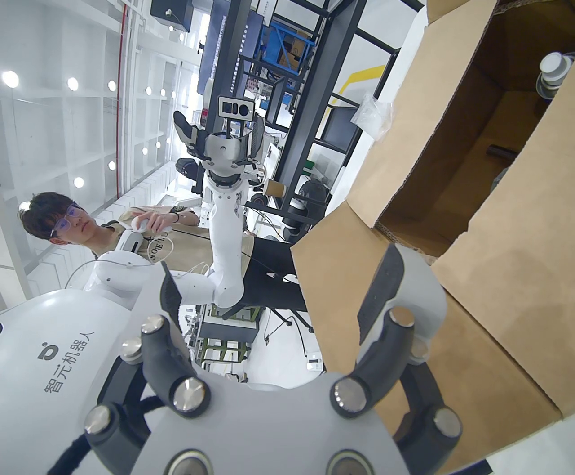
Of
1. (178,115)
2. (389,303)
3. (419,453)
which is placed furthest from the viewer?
(178,115)

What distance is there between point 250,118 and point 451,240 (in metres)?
0.384

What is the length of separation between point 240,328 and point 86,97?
456.6 cm

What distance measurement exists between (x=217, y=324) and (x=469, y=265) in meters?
3.273

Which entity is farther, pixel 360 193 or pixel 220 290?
pixel 220 290

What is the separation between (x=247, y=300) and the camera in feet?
3.424

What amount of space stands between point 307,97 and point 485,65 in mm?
720

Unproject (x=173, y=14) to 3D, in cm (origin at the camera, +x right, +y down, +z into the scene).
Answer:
(-128.0, -283.4, 241.3)

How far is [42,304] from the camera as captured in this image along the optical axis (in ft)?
0.974

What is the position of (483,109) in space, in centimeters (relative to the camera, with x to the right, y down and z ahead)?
(29.8, -19.2, 27.8)

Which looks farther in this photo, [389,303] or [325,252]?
[325,252]

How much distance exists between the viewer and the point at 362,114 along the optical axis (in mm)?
297

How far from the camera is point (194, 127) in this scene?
32.3cm

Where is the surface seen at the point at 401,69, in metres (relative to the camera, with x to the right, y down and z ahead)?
(0.317, -0.438, 0.504)

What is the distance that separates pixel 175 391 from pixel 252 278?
96.7cm

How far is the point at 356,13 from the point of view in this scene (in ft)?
1.767

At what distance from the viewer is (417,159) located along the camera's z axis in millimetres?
210

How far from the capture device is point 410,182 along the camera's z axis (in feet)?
1.075

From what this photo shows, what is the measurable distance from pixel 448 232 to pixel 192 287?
567 millimetres

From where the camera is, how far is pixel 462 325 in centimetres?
14.3

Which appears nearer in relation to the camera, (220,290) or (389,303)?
(389,303)

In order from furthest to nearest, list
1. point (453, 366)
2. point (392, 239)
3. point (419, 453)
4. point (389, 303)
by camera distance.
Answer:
point (392, 239) > point (453, 366) > point (389, 303) > point (419, 453)

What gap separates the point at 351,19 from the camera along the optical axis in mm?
547
